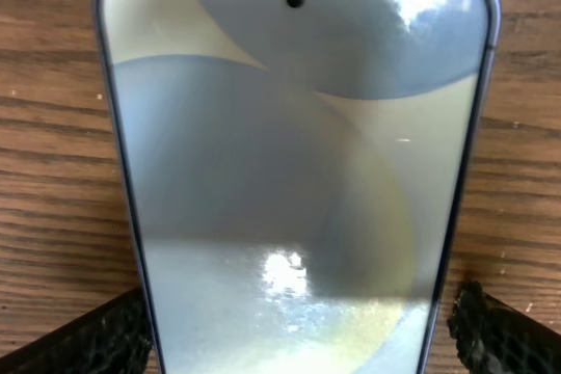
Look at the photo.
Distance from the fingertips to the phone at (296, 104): 56mm.
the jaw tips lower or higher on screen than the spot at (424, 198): Lower.
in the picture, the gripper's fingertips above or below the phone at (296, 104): Below.
